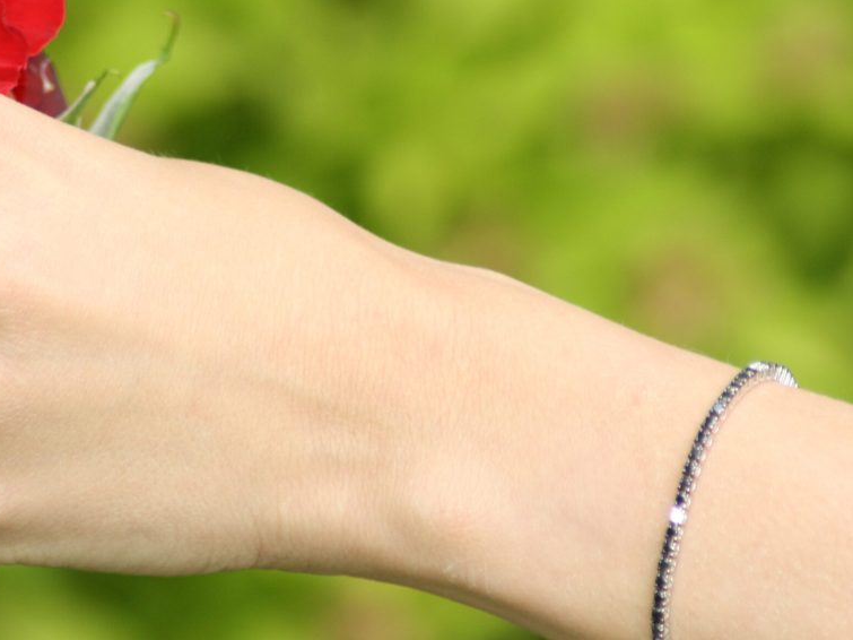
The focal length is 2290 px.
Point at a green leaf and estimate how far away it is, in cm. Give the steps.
Position in the image: (132, 88)
Opposite edges: (97, 135), (180, 20)
Span in the image = √((180 − 97)² + (135 − 20)²) = 142 px
Real span ≈ 2.8 cm
Depth = focal length × real span / span in the image = 2290 × 2.8 / 142 = 45.2 cm
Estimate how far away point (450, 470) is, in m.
0.45
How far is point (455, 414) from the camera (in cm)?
45.3
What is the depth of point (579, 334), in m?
0.46
